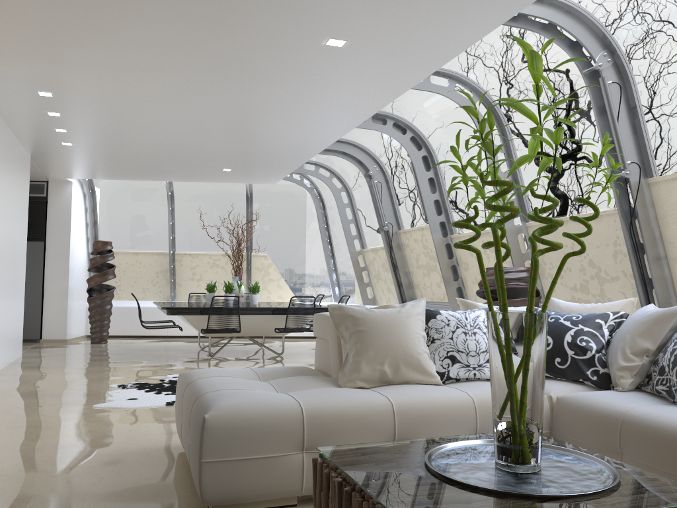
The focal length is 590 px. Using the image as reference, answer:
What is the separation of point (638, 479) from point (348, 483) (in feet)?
2.99

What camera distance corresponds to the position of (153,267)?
1194 centimetres

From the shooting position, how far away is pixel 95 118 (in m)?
6.60

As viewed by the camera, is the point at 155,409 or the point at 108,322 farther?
the point at 108,322

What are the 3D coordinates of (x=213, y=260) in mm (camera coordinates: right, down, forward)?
(-2568, 142, 12017)

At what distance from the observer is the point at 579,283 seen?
225 inches

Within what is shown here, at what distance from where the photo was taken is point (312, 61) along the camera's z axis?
488 centimetres

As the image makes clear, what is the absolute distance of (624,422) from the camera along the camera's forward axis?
2.70m

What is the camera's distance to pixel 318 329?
396cm

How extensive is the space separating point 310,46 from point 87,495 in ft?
11.3

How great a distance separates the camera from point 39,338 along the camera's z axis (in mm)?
10422

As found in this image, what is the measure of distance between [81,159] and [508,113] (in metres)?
6.23

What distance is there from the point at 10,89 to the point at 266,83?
2.51 meters

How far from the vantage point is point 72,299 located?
10.8 meters

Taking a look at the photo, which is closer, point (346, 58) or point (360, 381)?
point (360, 381)

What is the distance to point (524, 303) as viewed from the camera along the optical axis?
514 cm

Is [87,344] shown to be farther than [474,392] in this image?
Yes

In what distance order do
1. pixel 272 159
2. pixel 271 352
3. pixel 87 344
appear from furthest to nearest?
pixel 87 344, pixel 271 352, pixel 272 159

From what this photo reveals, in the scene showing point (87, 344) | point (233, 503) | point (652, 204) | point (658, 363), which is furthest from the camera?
point (87, 344)

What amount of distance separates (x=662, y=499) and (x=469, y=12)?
3.31 meters

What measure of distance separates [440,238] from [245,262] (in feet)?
18.1

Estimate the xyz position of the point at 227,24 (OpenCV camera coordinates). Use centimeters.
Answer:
(-80, -165, 421)

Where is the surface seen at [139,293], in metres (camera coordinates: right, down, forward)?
(-4.09, 0.81, 12.03)
